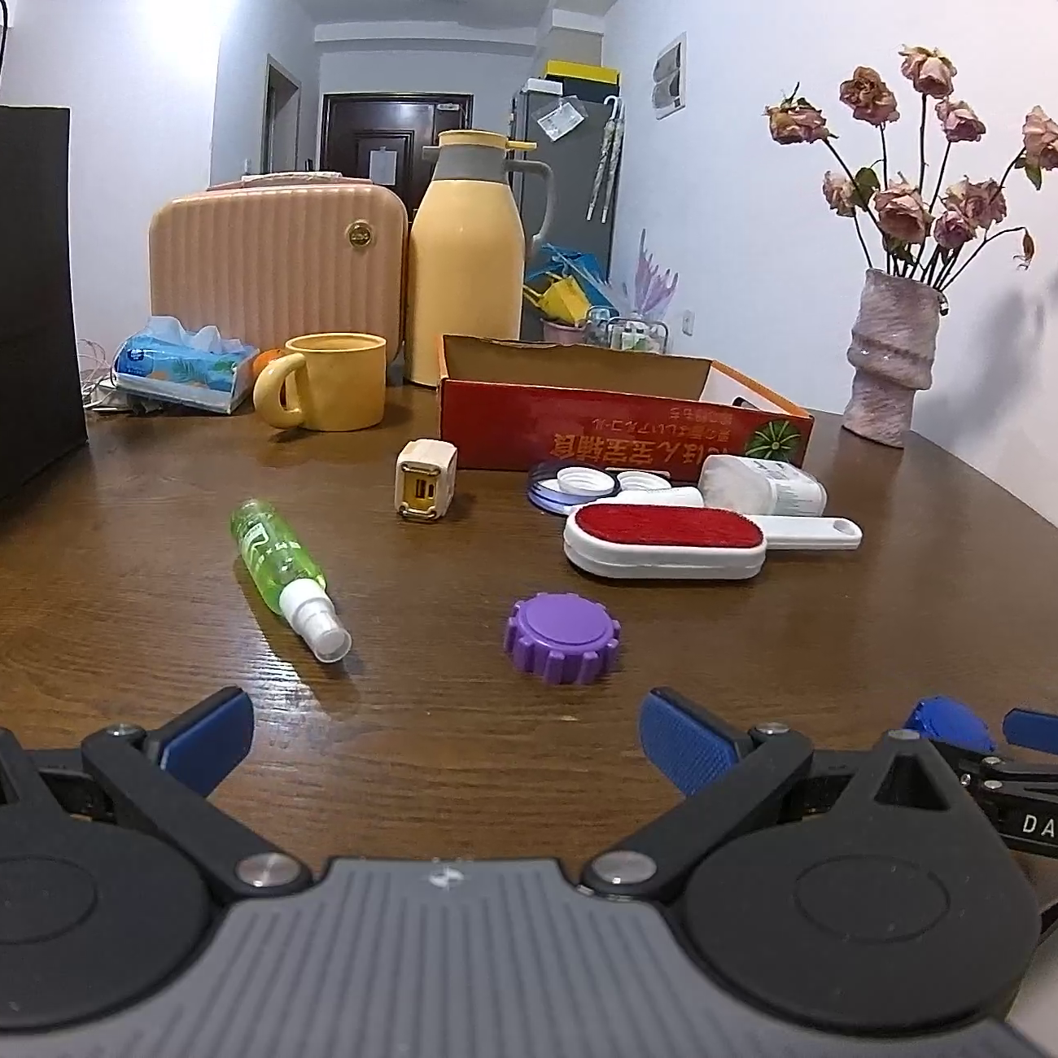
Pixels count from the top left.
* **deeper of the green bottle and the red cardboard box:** the red cardboard box
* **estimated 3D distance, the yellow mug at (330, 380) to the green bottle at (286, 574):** 28.6cm
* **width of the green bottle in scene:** 3.1cm
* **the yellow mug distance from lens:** 51.7cm
